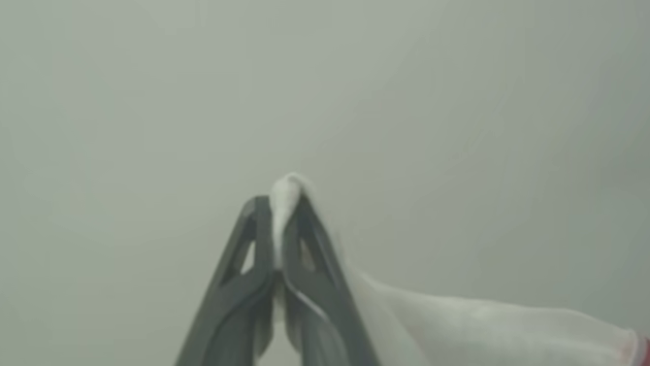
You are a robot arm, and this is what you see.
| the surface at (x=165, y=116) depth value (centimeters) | 53.3 |
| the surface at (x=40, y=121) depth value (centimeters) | 49.5 |
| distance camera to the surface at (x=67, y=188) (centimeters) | 49.3 |
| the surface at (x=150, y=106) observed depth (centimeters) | 52.9 |
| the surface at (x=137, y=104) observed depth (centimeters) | 52.5 |
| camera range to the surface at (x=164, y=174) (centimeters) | 52.5 |
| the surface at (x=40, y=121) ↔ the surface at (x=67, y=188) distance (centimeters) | 7.9 |
